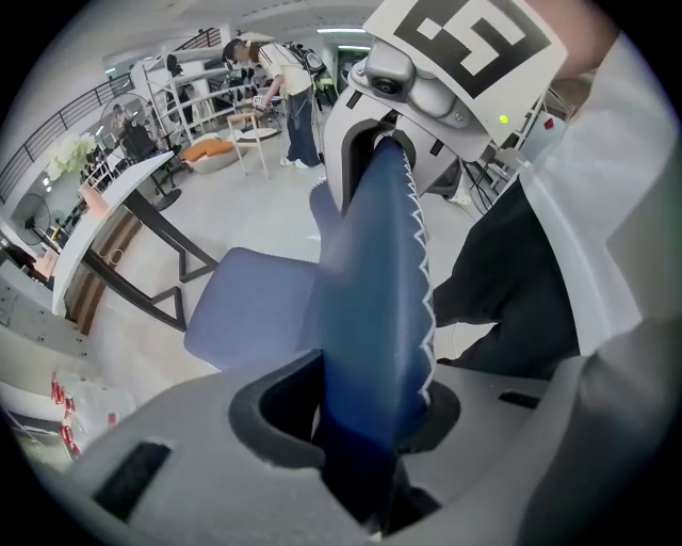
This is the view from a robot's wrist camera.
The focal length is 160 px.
Input: Could you estimate how far the spot at pixel (451, 149) is from the camera? [metres]
Output: 0.08 m
Input: Is distance camera to the spot at pixel (253, 185) smaller than 2.4 m?
Output: Yep
Input: At what distance from the camera does the spot at pixel (444, 220) appear? [metres]
Output: 1.31 m
Input: Out of the spot at pixel (263, 193) and the spot at pixel (209, 246), which is closer in?
Output: The spot at pixel (209, 246)
Input: At what distance from the camera does the spot at pixel (475, 211) appear? [metres]
Output: 1.44 m
Input: How far is the spot at pixel (253, 185) from the spot at pixel (303, 159)? [metres]
Output: 0.63 m
Input: Could you work out the distance between the spot at pixel (263, 193) and the spot at pixel (451, 149)? [metres]
Output: 1.68 m
